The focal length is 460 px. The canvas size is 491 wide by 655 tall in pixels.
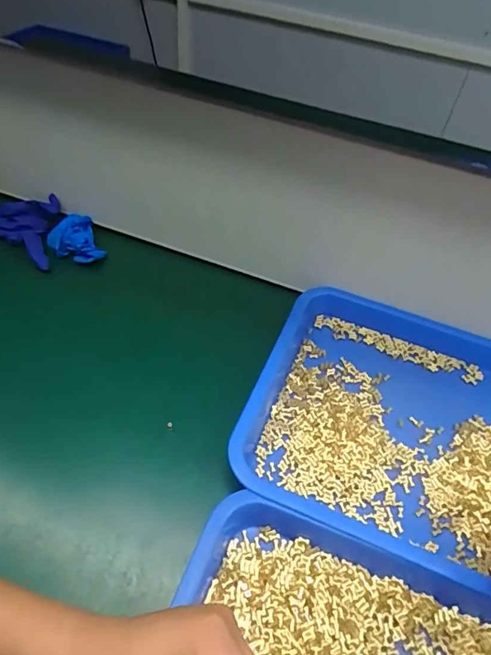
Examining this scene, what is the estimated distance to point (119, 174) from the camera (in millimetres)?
822

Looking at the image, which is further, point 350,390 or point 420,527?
point 350,390

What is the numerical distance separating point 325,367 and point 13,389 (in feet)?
1.825

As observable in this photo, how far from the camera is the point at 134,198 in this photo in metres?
0.925

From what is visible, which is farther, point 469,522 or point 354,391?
point 354,391

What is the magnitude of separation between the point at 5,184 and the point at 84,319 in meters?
0.286

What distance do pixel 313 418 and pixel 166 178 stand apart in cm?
57.9

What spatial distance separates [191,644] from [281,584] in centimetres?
16.2

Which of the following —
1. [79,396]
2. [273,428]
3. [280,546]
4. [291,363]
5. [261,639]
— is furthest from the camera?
[79,396]

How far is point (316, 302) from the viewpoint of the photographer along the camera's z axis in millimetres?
591

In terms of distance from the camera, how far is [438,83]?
161.4 centimetres

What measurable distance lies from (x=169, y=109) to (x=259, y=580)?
0.601m

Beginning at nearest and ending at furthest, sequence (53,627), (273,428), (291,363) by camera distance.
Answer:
(53,627) < (273,428) < (291,363)

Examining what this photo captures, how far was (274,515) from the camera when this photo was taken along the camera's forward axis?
0.410 metres

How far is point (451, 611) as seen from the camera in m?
0.384

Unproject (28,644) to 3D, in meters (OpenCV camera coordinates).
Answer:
(-0.123, 0.180, 0.257)

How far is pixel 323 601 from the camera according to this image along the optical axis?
0.379 meters

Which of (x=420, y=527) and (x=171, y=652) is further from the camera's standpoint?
(x=420, y=527)

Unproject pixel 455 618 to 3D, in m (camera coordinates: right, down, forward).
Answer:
(0.176, 0.244, 0.380)

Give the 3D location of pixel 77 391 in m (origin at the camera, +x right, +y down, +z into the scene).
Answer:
(-0.305, 0.117, 0.826)

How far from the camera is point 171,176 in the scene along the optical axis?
88.0 centimetres

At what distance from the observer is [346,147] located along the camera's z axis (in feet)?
2.078

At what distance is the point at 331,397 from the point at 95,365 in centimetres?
46.0
